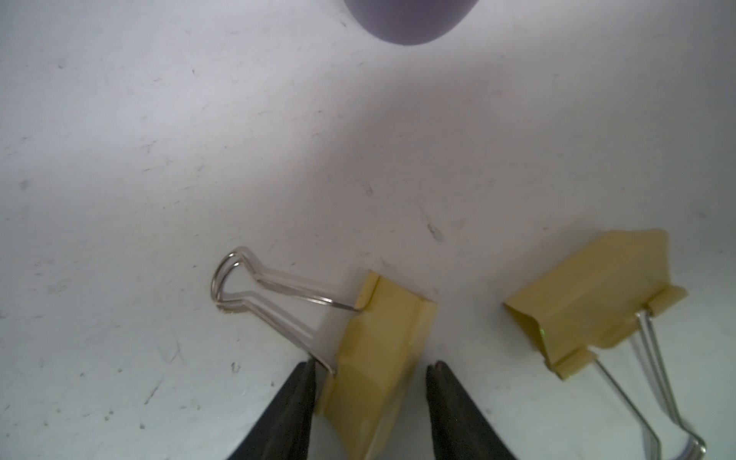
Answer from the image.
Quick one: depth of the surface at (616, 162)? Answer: It's 102 millimeters away.
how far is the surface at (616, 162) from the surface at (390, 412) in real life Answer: My estimate is 123 millimeters.
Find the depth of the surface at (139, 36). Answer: Close to 109 millimeters.
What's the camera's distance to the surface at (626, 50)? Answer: Estimated at 106 millimeters.
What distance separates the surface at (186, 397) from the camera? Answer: 96 millimeters from the camera.
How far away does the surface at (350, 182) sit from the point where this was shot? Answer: Close to 103 millimeters.
